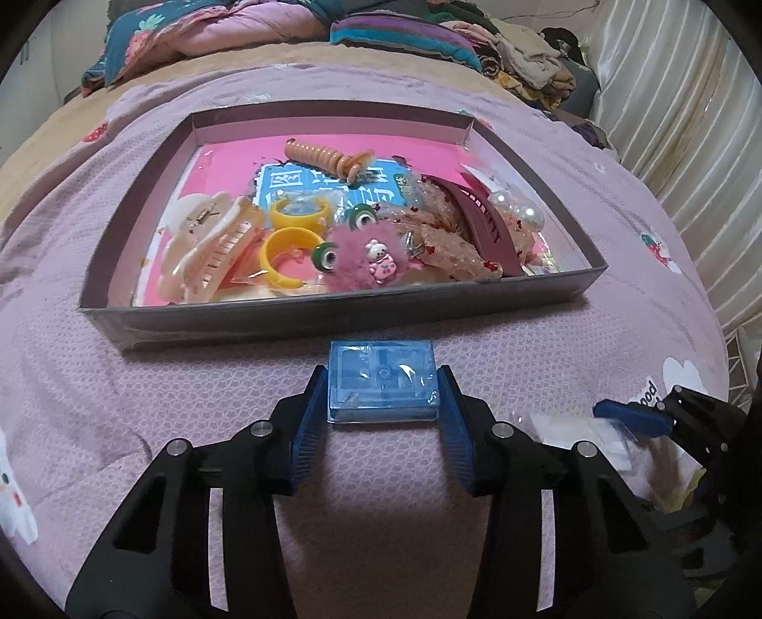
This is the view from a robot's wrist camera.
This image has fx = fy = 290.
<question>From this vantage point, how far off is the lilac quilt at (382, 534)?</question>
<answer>The lilac quilt at (382, 534) appears at a camera distance of 3.5 inches.</answer>
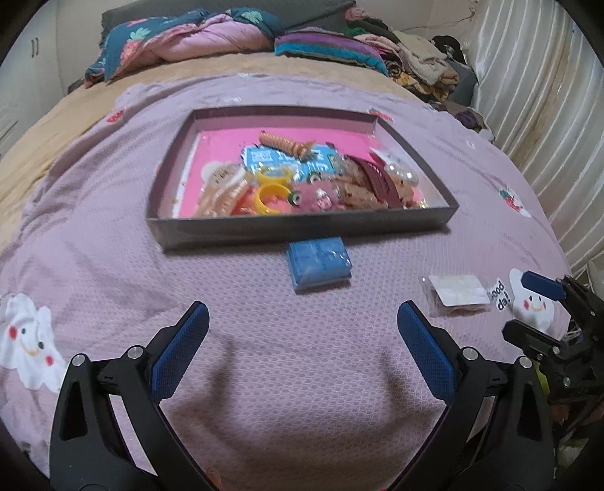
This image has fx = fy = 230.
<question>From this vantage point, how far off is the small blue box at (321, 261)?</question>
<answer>The small blue box at (321, 261) appears at a camera distance of 6.5 inches.</answer>
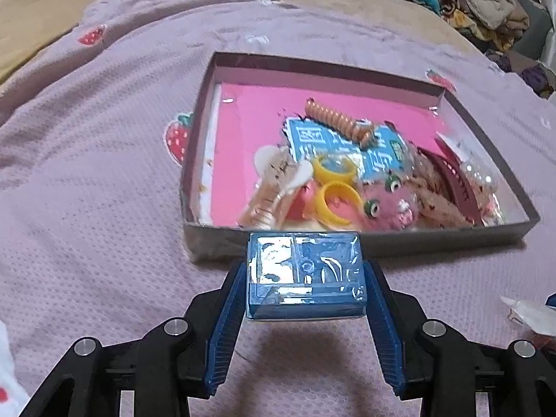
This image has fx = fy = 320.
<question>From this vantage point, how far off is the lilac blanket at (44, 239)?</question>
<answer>The lilac blanket at (44, 239) appears at a camera distance of 6.3 inches.</answer>
